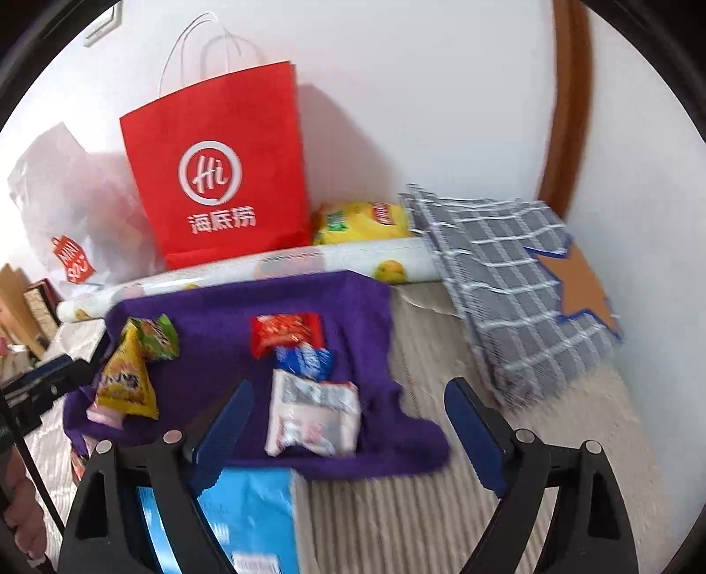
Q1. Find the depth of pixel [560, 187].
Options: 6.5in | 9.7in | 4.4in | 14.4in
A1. 14.4in

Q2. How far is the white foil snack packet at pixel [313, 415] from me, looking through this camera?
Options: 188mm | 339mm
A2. 188mm

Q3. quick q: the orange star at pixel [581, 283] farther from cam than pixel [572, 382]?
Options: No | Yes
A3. Yes

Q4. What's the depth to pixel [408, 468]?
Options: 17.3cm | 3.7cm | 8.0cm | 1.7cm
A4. 17.3cm

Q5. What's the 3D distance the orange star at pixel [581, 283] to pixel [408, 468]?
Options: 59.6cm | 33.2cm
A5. 33.2cm

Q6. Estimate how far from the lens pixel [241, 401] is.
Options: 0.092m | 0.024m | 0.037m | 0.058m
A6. 0.092m

